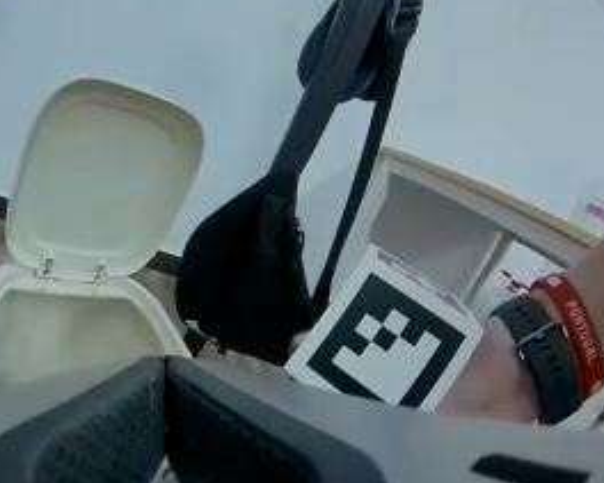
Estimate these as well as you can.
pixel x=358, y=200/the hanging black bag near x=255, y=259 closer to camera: hanging black bag near x=255, y=259
